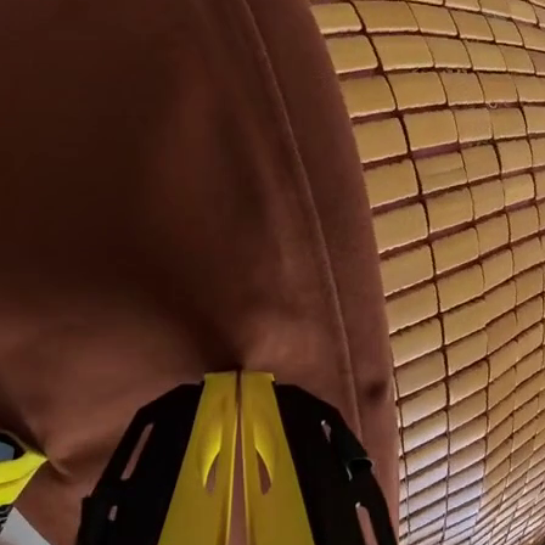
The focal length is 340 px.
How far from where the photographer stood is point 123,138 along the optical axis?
0.135 m

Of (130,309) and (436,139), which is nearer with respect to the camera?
(130,309)

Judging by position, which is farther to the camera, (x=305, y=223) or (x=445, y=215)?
(x=445, y=215)

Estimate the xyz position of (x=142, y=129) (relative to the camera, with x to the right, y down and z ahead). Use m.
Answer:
(-0.052, -0.063, 0.136)

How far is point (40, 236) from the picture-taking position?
5.24 inches

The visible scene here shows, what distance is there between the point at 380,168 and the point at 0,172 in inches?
7.32

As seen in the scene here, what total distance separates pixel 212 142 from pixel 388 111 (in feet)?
0.337

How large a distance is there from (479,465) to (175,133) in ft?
1.110

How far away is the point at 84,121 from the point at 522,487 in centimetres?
49.1

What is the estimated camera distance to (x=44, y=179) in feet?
0.426

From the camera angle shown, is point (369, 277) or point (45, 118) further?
point (369, 277)

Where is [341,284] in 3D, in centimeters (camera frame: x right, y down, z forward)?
(3.3, 0.5, 16.7)

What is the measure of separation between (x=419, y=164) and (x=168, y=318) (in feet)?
0.534

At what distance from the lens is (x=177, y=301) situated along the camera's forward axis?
0.498 feet

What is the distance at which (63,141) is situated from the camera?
0.129 meters

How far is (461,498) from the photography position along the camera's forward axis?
24.7 cm

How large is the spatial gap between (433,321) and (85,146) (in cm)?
21.7

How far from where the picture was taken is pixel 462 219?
0.679 feet

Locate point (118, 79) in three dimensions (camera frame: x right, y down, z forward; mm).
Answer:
(-60, -85, 128)

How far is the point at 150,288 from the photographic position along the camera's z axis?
149 mm

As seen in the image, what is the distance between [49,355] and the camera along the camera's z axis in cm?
14.2
